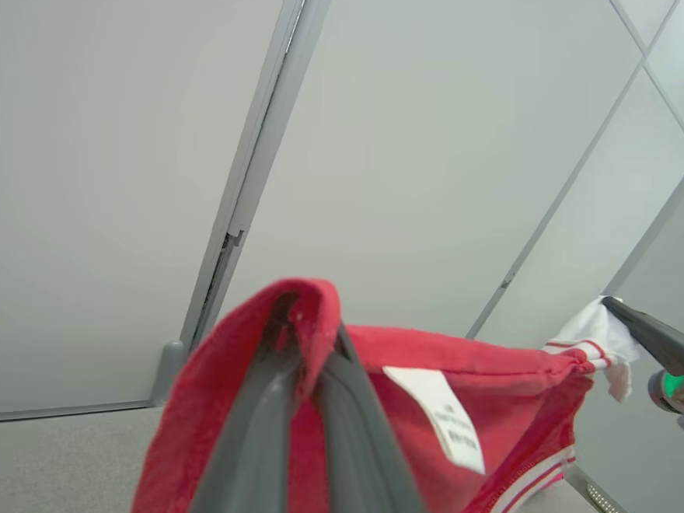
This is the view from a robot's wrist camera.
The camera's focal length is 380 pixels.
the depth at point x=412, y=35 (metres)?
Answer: 0.732
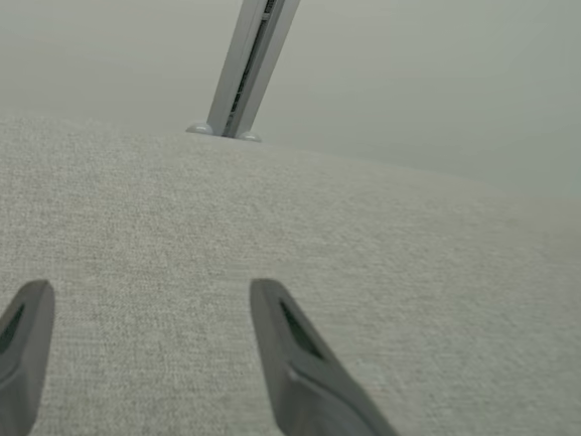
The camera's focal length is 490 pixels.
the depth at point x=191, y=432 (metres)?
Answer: 0.125
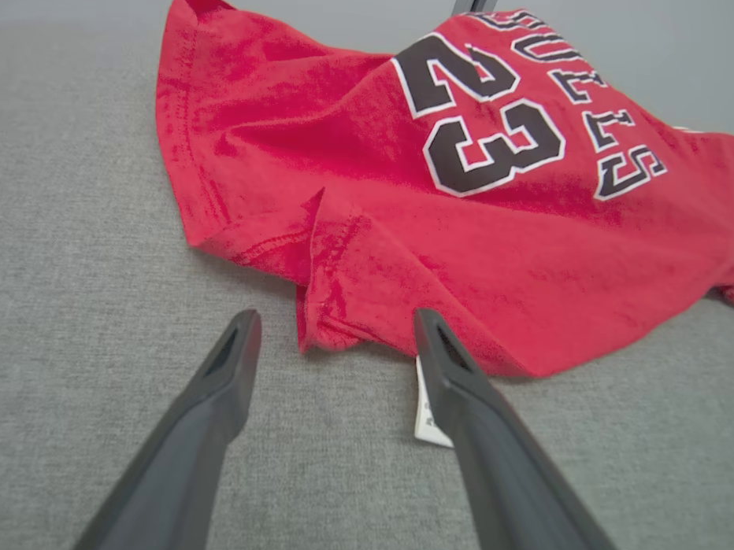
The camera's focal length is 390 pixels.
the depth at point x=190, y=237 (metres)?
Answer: 0.169
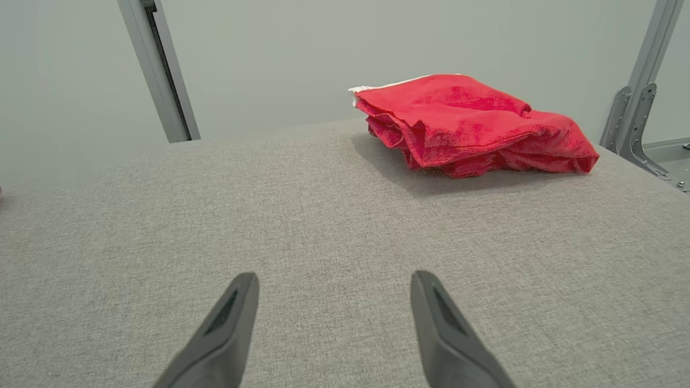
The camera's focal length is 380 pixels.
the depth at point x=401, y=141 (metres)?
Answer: 0.291
